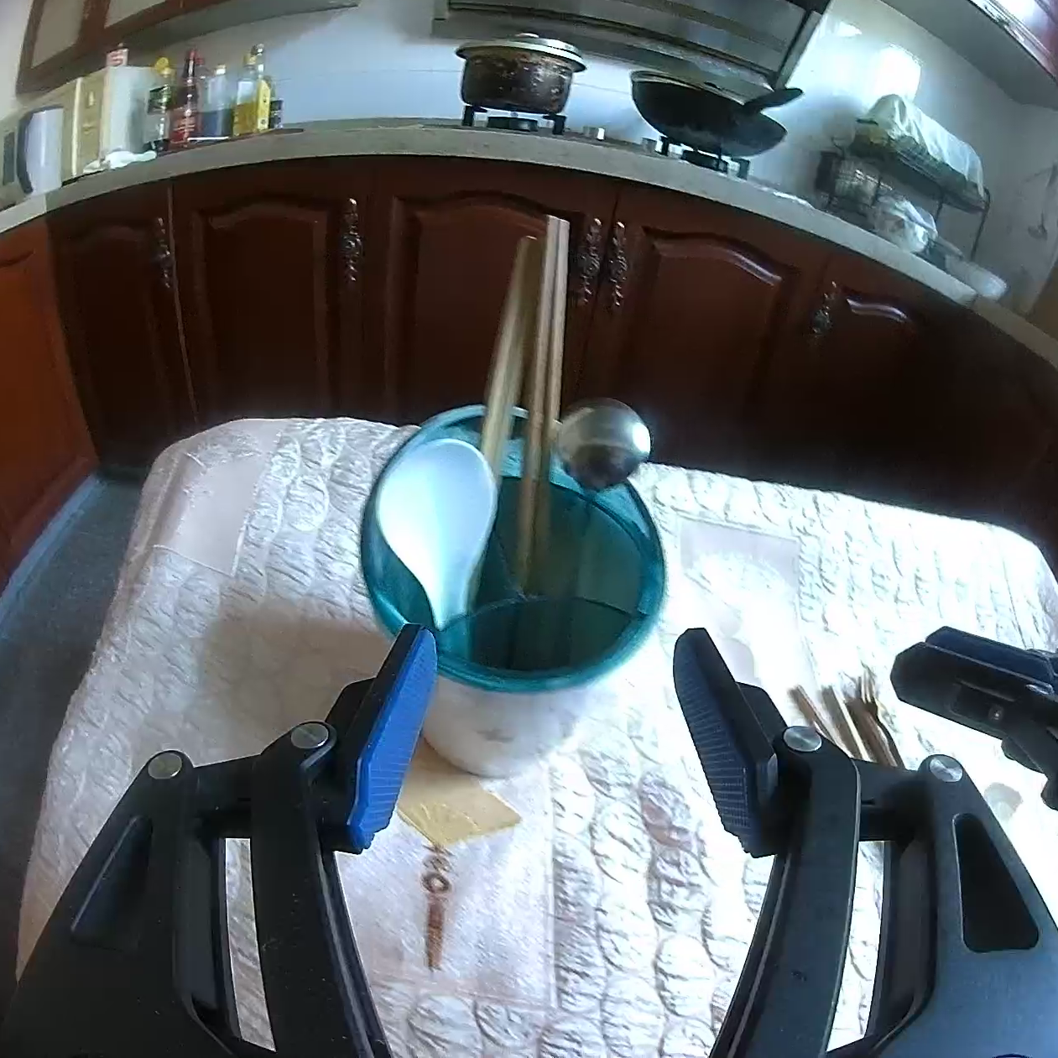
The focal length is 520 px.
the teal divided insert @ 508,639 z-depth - 21.9 cm
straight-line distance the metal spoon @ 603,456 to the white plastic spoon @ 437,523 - 8.1 cm
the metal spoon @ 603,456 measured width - 4.3 cm
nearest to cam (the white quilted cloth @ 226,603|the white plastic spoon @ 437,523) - the white plastic spoon
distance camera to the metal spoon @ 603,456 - 23.6 cm
